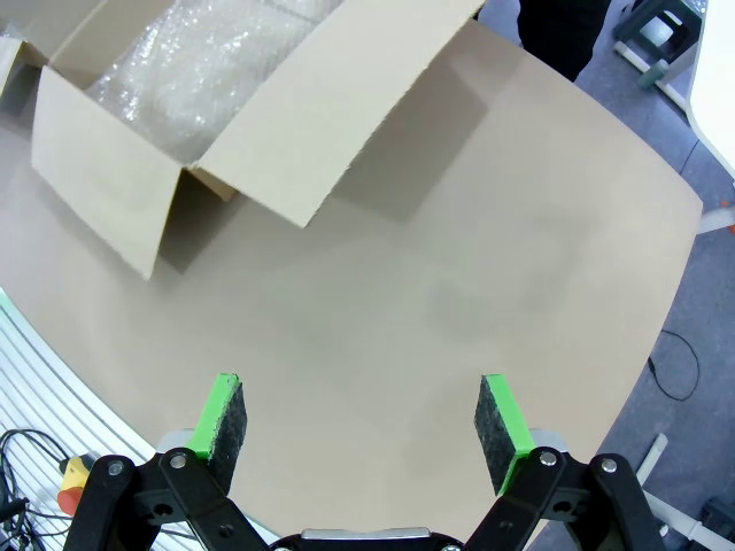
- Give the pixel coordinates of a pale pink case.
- No pale pink case in view
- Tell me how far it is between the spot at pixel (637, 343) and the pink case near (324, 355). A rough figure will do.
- No pink case in view
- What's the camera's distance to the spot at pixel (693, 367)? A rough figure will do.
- 47in
